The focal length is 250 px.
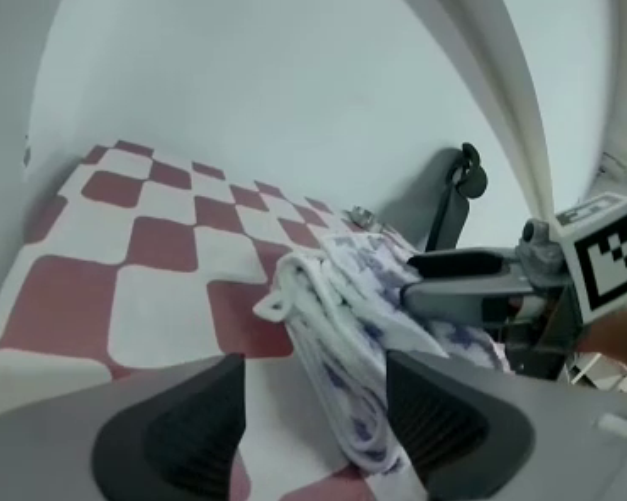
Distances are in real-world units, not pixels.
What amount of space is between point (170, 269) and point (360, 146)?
2.003 ft

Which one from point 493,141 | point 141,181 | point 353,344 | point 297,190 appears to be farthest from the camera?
point 493,141

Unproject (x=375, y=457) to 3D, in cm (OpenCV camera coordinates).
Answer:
(3.9, 13.7, 14.1)

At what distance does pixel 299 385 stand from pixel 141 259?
0.545ft

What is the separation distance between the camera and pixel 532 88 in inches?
25.23

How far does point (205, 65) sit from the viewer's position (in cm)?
38.9

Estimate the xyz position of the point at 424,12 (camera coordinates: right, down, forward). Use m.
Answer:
(0.296, -0.631, 0.484)

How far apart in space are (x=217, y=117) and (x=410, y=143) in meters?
0.592

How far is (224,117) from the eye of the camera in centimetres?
46.7

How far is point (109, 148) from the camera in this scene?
1.061ft

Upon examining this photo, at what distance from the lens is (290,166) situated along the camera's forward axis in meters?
0.608

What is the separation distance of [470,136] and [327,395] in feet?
3.585

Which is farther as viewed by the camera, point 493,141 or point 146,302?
point 493,141

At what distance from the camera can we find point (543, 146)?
38.45 inches

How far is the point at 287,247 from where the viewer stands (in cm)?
35.5

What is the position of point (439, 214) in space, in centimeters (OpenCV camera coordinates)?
(39.8, -11.1, 75.0)

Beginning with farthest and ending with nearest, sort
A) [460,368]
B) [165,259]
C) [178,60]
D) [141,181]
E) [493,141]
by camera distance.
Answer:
1. [493,141]
2. [178,60]
3. [141,181]
4. [165,259]
5. [460,368]

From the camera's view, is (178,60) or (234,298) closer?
(234,298)

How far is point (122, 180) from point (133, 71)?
0.242 meters

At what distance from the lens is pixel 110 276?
0.552 feet

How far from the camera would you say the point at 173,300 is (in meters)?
0.186

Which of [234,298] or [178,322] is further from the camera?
[234,298]

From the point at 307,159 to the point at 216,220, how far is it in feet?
1.225
